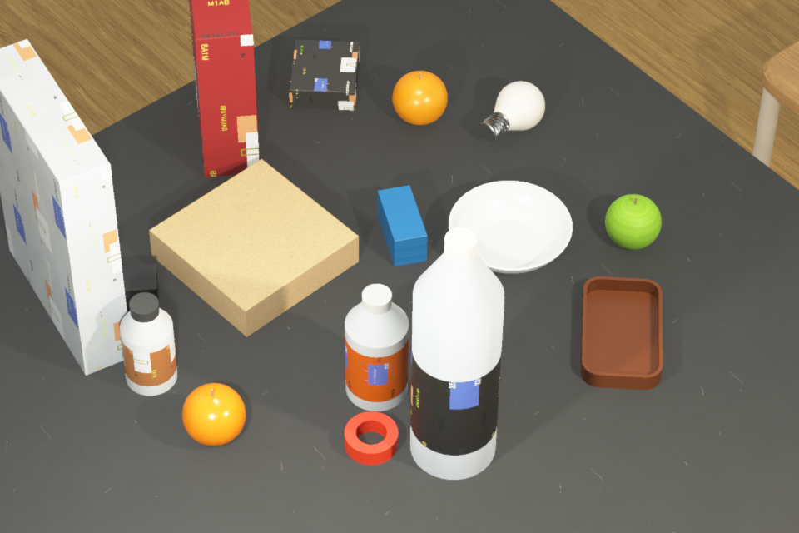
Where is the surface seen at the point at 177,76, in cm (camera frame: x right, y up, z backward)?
(-37.7, 32.3, -413.0)

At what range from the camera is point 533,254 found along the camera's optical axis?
2676mm

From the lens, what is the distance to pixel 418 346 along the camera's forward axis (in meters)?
2.350

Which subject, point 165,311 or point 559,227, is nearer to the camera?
point 165,311

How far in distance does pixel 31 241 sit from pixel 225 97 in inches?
10.89

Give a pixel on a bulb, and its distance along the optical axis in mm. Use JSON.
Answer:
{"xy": [514, 110], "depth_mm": 2772}

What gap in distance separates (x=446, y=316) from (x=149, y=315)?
1.130ft

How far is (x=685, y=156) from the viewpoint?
9.140ft

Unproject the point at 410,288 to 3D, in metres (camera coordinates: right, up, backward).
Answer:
(0.012, -0.024, -2.646)

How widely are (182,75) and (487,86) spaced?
53.49 inches

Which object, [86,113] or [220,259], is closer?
[220,259]

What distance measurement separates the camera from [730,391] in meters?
2.551

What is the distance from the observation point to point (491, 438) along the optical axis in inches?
96.62

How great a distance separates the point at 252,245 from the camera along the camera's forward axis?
2.629 meters

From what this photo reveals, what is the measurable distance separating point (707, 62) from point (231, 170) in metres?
1.602

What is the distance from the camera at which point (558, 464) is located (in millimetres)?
2484

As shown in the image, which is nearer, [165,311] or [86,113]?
[165,311]

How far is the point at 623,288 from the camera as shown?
2.639 metres
